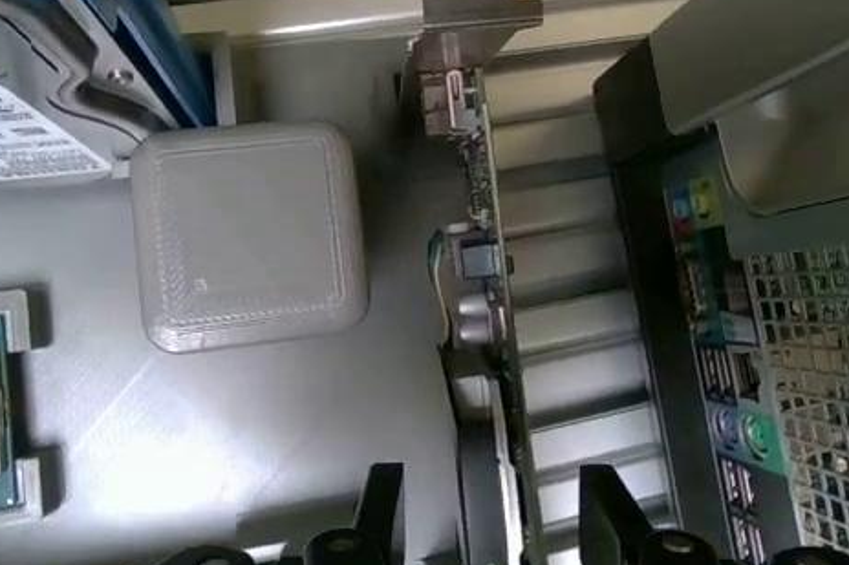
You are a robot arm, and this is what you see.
(1) Report the depth value at the grey square block. Use millimeters. Just the number.
Solution: 91
(2) Hey, how wide's the grey square block? Use millimeters. Just the number.
Solution: 28
